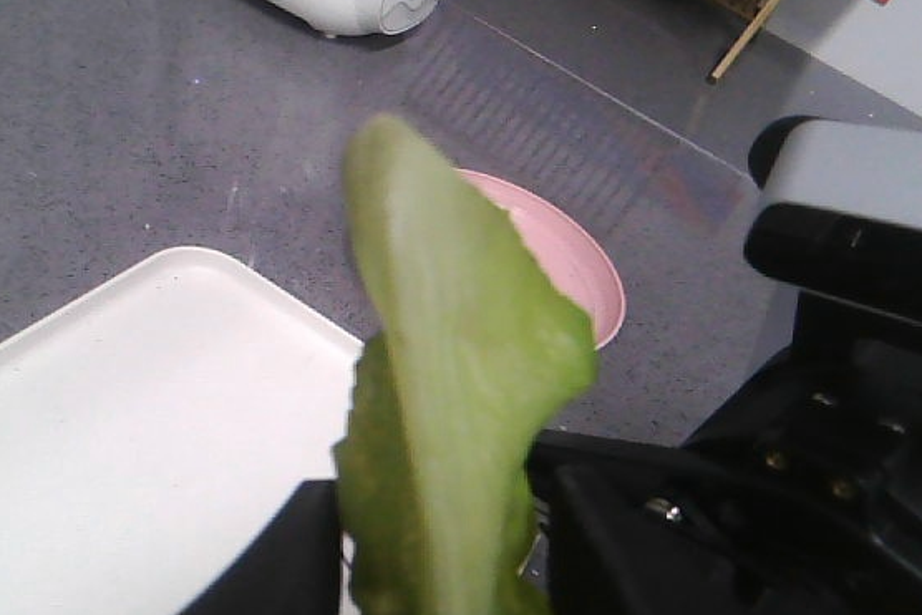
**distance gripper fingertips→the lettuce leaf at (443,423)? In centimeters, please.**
roughly 2.5 centimeters

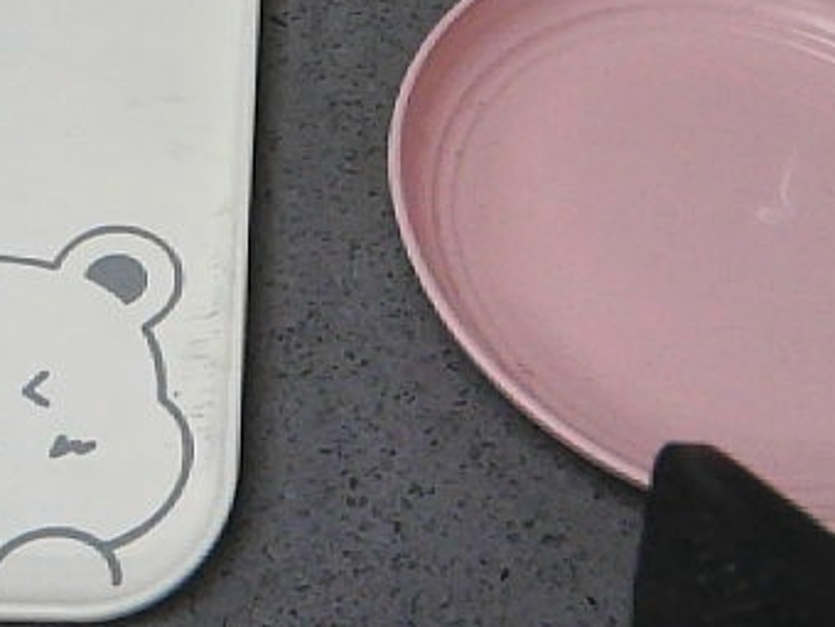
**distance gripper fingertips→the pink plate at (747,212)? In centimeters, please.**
roughly 26.3 centimeters

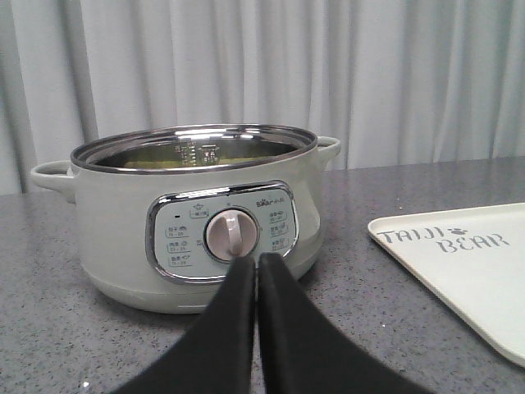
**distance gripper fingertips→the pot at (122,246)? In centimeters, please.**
roughly 22.0 centimeters

